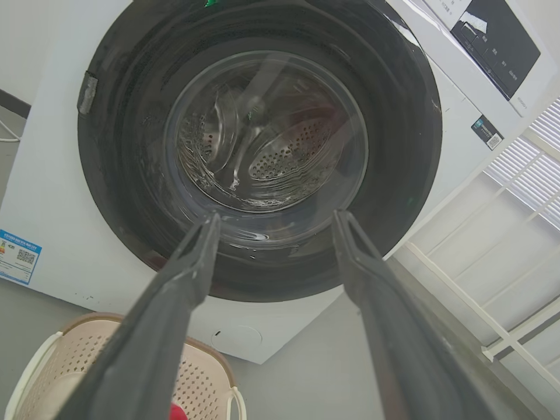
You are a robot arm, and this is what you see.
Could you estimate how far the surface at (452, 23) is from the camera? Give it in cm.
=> 37.1 centimetres
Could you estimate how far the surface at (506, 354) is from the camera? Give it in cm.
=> 170.0 centimetres
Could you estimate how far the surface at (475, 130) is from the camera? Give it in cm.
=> 44.7 centimetres
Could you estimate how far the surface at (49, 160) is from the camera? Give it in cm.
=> 40.6 centimetres
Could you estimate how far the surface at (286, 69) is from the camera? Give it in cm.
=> 38.9 centimetres
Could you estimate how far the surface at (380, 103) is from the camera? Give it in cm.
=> 37.9 centimetres
